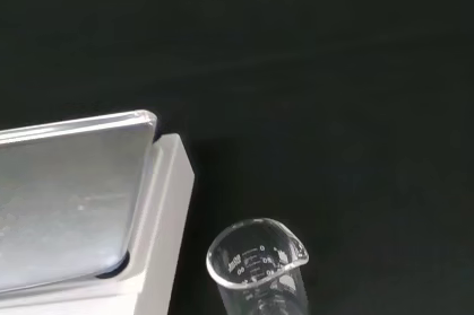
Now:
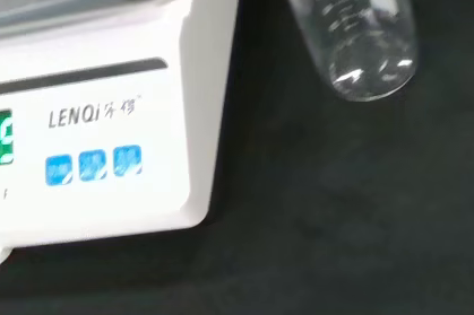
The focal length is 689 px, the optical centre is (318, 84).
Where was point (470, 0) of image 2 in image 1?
[350, 276]
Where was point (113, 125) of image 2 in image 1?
out of view
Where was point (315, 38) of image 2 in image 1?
[234, 312]
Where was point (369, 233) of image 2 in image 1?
out of view
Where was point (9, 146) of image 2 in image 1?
out of view
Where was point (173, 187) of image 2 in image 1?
out of view
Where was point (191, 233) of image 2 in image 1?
out of view
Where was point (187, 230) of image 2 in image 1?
out of view
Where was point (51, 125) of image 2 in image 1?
out of view
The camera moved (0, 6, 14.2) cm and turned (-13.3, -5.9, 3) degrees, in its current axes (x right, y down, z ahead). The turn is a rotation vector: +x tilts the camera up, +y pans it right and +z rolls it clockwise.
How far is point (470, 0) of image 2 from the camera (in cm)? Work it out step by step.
Same point in image 1: (350, 276)
Lens distortion: small
With the camera's turn undone = (350, 276) rotated by (13.3, 5.9, -3) degrees = (425, 109)
Shift in y = 109 - 0 = 109 px
Pixels from centre = 109 - 84 = 25 px
Depth = (focal length * move down - pixels from centre * move ahead) / shift = (689 * 6 - 25 * 14.2) / 109 = (4134 - 355) / 109 = 3779 / 109 = 34.7 cm
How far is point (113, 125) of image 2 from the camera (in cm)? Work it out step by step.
Same point in image 1: out of view, so can't triangulate
Depth by eye ~ 29.6 cm
